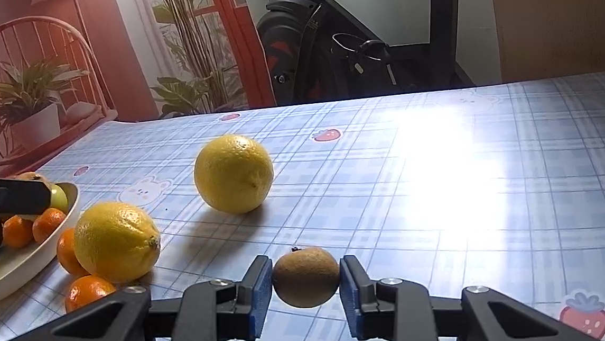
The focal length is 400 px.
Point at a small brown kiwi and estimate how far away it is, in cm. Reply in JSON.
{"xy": [306, 275], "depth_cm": 13.7}
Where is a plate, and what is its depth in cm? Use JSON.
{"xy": [7, 282], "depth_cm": 24.9}
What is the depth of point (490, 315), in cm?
7.4
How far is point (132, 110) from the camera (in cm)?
103.7
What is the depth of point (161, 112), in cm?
108.9
